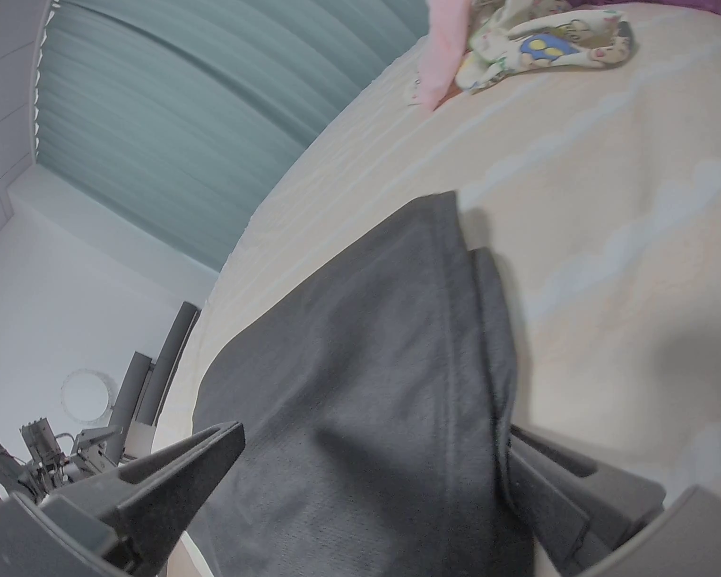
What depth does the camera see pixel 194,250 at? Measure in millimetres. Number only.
2135
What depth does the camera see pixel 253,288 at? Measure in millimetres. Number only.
402
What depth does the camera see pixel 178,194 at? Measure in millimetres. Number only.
1644
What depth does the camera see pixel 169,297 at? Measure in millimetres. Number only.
1971
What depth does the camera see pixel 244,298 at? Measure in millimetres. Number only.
422
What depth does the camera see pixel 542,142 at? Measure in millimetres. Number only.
106
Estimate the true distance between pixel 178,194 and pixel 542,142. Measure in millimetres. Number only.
2314
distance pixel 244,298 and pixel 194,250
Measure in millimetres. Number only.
2275
